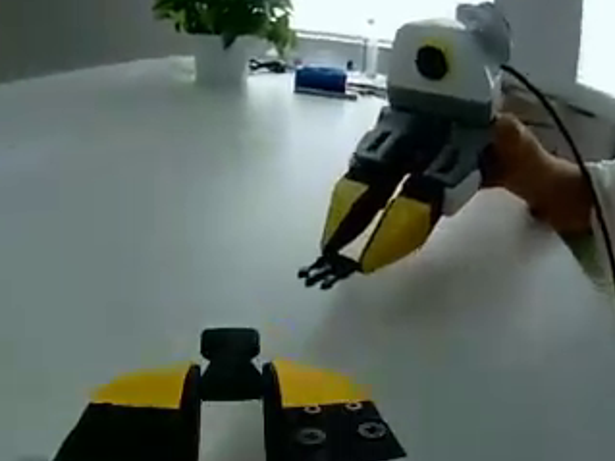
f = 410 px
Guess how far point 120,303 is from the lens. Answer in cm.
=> The distance between the lens and point 120,303 is 20.4 centimetres.
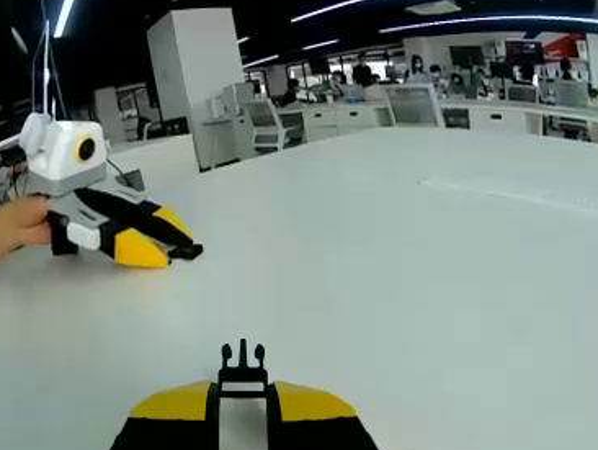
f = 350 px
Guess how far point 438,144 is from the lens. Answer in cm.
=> The distance between the lens and point 438,144 is 73.4 centimetres.
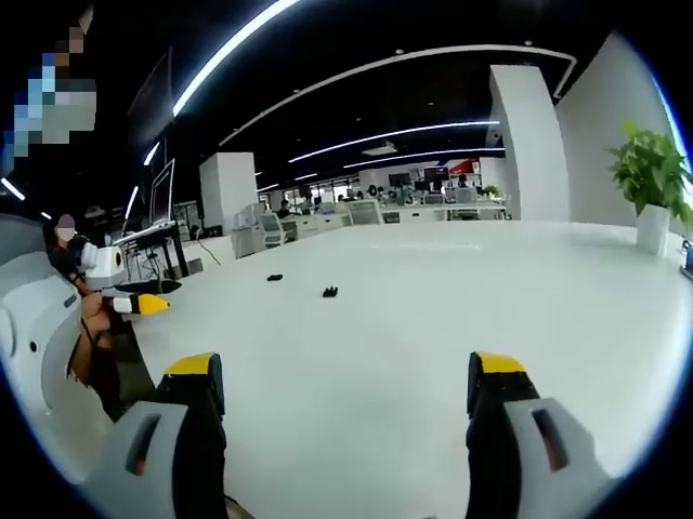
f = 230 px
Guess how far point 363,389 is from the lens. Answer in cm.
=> The distance between the lens and point 363,389 is 15.6 centimetres.
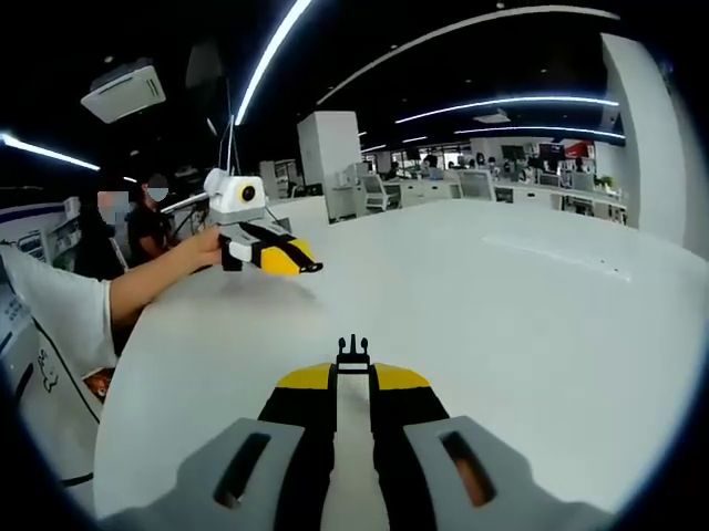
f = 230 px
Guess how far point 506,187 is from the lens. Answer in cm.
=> The distance between the lens and point 506,187 is 209.0 centimetres.
